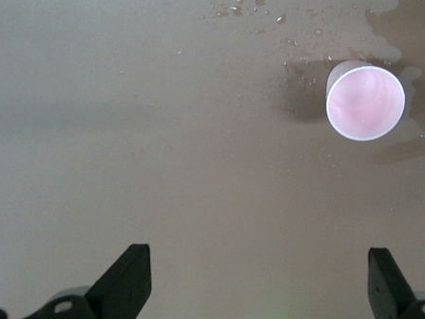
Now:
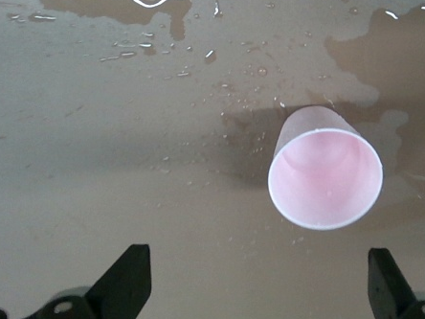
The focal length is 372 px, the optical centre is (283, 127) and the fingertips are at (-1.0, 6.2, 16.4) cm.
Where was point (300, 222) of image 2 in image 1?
[344, 134]
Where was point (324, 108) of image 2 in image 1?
[361, 61]
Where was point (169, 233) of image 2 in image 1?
[234, 155]
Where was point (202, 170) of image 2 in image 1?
[265, 106]
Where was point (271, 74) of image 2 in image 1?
[324, 34]
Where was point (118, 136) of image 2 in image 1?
[206, 76]
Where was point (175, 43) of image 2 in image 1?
[257, 8]
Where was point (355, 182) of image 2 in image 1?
[383, 112]
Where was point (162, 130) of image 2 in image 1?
[239, 73]
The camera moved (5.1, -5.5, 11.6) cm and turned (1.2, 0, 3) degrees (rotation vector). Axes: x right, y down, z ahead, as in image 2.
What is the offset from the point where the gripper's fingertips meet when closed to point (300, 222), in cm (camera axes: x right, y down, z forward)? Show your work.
In image 1: (344, 134)
Lens distortion: small
Corrected for the turn = (344, 134) rotated by (-1.2, 0, -3) degrees = (345, 139)
Shift in y = 139 - 222 = -83 px
Pixels from centre = 139 - 127 = 12 px
Depth = (focal length * move down - pixels from centre * move ahead) / shift = (372 * (-5.5) - 12 * 11.6) / (-83) = (-2046 - 139.2) / (-83) = -2185.2 / (-83) = 26.3 cm
Right of the camera = (x - centre x) * depth / focal length = (300 - 283) * 26.3 / 372 = 1.2 cm
Down from the camera = (y - centre y) * depth / focal length = (222 - 127) * 26.3 / 372 = 6.7 cm
Offset = (right, down, depth) - fingertips = (1.2, 6.7, 26.3) - (-1.0, 6.2, 16.4) = (2.2, 0.5, 9.9) cm
Would the fingertips close on that exact spot? no
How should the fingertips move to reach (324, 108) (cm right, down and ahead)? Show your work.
In image 1: (361, 61)
Lens distortion: small
Corrected for the turn = (361, 61) rotated by (-1.2, 0, -3) degrees = (357, 65)
Shift in y = 65 - 108 = -43 px
Pixels from centre = 65 - 127 = -62 px
Depth = (focal length * move down - pixels from centre * move ahead) / shift = (372 * (-5.5) - (-62) * 11.6) / (-43) = (-2046 - (-719.2)) / (-43) = -1326.8 / (-43) = 30.9 cm
Right of the camera = (x - centre x) * depth / focal length = (324 - 283) * 30.9 / 372 = 3.4 cm
Down from the camera = (y - centre y) * depth / focal length = (108 - 127) * 30.9 / 372 = -1.6 cm
Offset = (right, down, depth) - fingertips = (3.4, -1.6, 30.9) - (-1.0, 6.2, 16.4) = (4.4, -7.8, 14.5) cm
Would the fingertips close on that exact spot? no
